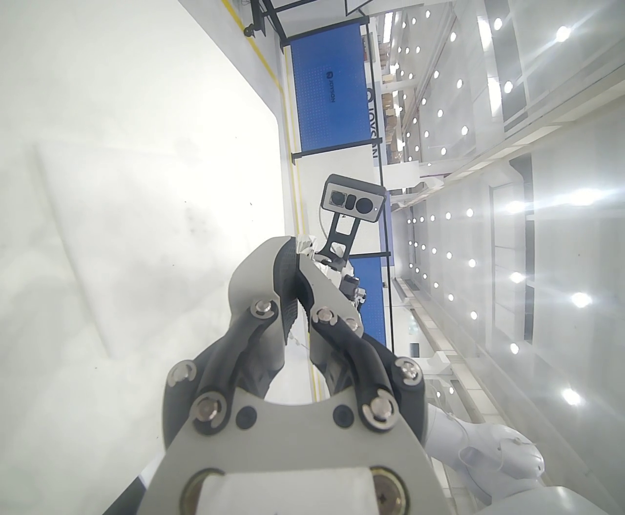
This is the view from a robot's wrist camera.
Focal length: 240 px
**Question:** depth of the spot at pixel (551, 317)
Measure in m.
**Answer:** 3.448 m

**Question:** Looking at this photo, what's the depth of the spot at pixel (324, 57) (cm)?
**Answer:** 275.4 cm

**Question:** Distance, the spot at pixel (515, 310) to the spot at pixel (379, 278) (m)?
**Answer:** 3.129 m

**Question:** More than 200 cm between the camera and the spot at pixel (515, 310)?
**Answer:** Yes

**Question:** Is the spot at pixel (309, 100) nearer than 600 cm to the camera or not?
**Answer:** Yes

